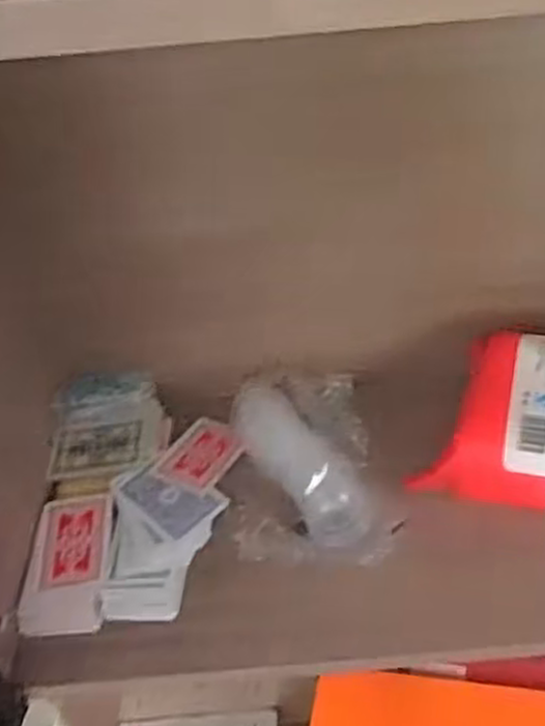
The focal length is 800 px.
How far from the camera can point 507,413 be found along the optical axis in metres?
0.61

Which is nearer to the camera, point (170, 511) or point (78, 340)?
point (170, 511)

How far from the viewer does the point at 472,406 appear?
62.4 centimetres

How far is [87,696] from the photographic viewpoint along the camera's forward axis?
1.05 meters

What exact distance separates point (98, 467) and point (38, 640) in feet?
0.47

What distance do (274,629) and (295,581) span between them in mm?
38

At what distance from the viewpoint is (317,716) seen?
2.769 feet

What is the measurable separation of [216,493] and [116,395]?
12.3 centimetres

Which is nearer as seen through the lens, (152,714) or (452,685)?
(452,685)

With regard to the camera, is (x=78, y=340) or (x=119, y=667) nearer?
(x=119, y=667)

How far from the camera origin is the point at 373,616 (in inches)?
25.31

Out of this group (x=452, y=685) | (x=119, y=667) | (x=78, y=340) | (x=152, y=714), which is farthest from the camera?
(x=152, y=714)

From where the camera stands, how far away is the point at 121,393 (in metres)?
0.71

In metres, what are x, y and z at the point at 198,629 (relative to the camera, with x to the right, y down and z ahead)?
(-0.052, 0.196, 0.611)

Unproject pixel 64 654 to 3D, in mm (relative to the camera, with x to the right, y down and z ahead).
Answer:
(-150, 214, 627)

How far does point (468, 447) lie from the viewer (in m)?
0.60

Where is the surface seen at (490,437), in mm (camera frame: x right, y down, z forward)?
(169, 58, 601)

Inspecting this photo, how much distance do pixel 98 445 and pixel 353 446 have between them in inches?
8.54

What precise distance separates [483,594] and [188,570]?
0.24 m

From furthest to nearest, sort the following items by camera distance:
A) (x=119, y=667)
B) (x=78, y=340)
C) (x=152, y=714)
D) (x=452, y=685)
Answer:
(x=152, y=714)
(x=452, y=685)
(x=78, y=340)
(x=119, y=667)

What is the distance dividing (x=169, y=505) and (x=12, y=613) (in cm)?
13.4

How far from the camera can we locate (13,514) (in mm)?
772

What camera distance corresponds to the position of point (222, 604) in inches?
24.21
